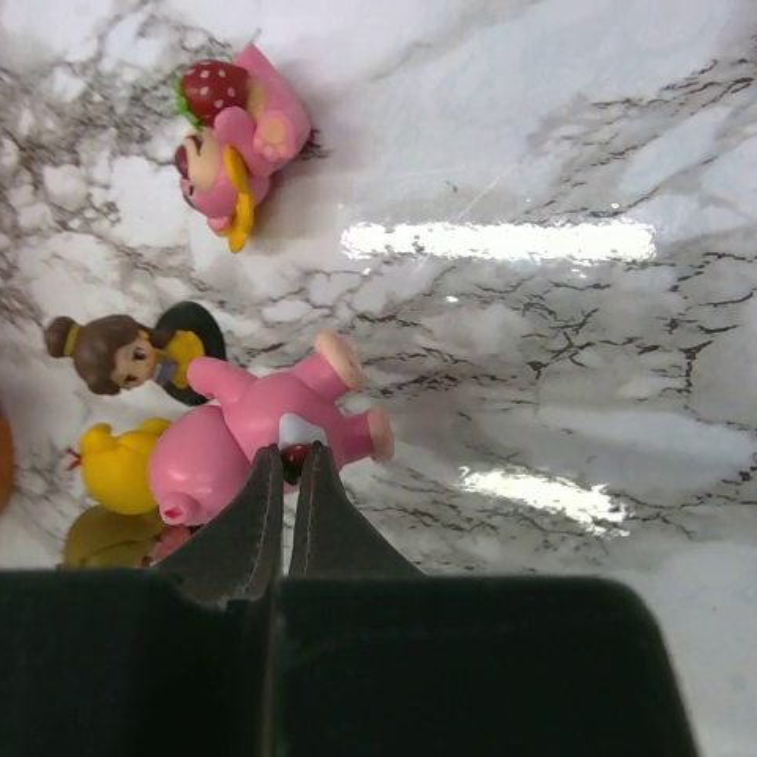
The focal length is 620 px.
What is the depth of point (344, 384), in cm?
15.7
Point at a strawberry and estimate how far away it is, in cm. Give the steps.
Position in the image: (213, 85)
Opposite edges: (178, 94), (246, 94)
Apparent size = 246 - 178 = 68 px
Actual size ≈ 2.2 cm
Distance = focal length * actual size / apparent size = 620 * 2.2 / 68 = 20.1 cm
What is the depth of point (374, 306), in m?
0.221
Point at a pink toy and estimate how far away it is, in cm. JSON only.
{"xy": [286, 409], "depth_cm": 15.3}
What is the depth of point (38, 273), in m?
0.343
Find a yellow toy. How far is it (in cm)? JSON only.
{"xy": [115, 461], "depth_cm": 22.8}
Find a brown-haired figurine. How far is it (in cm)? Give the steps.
Position in the image: (119, 354)
Opposite edges: (49, 353), (224, 353)
Apparent size = 224 - 49 = 175 px
Actual size ≈ 6.9 cm
Distance = focal length * actual size / apparent size = 620 * 6.9 / 175 = 24.4 cm
